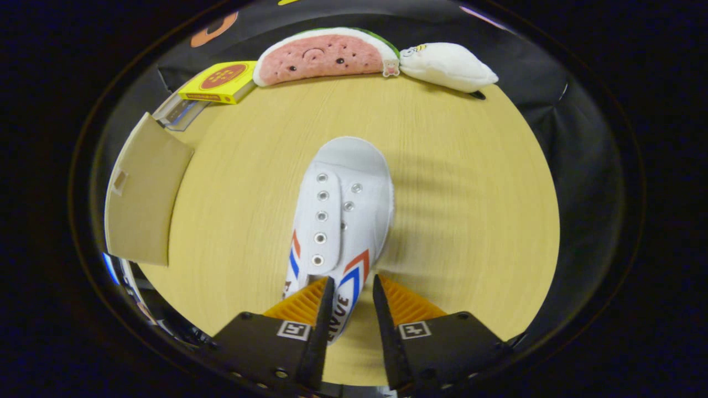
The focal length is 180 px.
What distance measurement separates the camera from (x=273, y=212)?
7.11 inches

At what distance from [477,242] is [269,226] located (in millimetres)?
227

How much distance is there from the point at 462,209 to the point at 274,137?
0.269 meters

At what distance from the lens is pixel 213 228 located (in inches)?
6.87

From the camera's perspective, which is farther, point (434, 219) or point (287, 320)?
point (434, 219)

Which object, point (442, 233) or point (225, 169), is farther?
point (225, 169)

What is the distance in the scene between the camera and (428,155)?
0.656 feet

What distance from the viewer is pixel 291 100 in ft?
0.837

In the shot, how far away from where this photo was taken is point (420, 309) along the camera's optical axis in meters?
0.084

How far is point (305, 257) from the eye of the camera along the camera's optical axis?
126 mm

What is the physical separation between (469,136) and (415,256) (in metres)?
0.214

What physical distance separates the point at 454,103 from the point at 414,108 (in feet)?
0.310

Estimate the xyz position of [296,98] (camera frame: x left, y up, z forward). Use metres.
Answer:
(0.116, 0.222, 0.257)

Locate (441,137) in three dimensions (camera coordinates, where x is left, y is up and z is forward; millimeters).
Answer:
(-112, 104, 211)

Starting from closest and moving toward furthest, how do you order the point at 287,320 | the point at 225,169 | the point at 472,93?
the point at 287,320, the point at 225,169, the point at 472,93

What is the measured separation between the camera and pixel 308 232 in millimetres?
132

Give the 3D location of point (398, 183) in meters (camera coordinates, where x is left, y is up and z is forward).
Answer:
(-0.042, 0.025, 0.186)

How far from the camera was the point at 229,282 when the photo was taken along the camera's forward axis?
14.9cm

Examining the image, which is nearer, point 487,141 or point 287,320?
point 287,320

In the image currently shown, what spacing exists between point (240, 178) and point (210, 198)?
0.214ft

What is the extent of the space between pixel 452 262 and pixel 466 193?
9.1 cm

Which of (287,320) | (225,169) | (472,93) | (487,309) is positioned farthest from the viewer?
(472,93)

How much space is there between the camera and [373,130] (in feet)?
0.714
